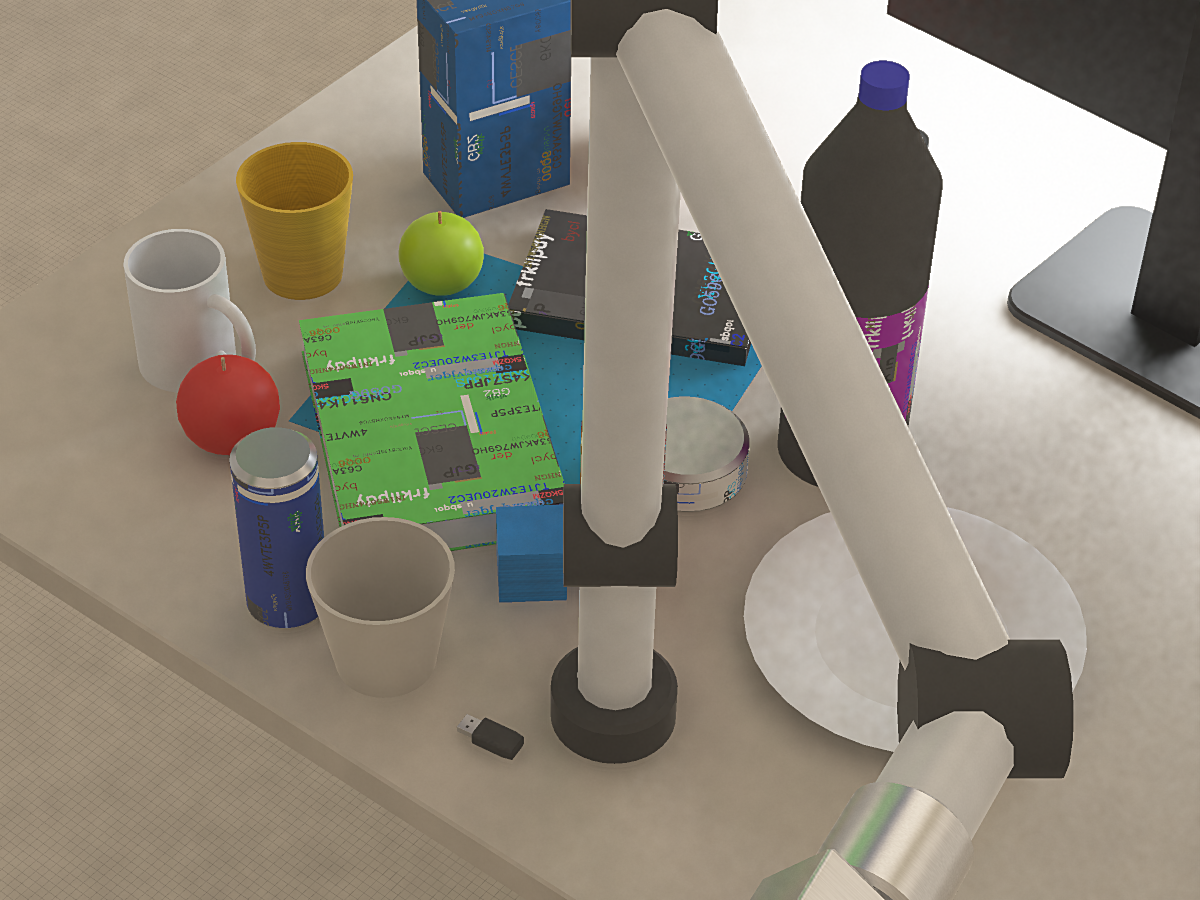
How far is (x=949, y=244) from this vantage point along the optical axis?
6.073 feet

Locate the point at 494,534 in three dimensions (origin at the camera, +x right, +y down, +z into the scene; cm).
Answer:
(-7.0, 5.6, 160.8)

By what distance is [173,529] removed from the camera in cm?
161.7

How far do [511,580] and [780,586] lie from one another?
6.83 inches

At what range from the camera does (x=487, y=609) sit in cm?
157.0

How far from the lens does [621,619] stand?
1.410m

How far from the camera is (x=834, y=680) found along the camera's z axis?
1525 mm

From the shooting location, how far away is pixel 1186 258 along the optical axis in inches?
67.58

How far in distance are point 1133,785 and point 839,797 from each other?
0.180m

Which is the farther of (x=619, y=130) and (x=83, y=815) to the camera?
(x=83, y=815)

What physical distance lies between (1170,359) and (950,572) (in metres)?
0.783

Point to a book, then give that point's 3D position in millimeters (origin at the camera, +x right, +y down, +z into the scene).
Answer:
[430,416], at (-115, -23, 1657)

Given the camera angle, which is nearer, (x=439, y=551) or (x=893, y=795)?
(x=893, y=795)

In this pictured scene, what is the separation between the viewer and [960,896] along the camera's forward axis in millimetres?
1414

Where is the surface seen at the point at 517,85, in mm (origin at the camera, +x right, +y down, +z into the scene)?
(-61, -270, 1805)

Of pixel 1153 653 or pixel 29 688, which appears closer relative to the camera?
pixel 1153 653

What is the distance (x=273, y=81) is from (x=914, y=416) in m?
1.714

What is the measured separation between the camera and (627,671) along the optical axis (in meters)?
1.443
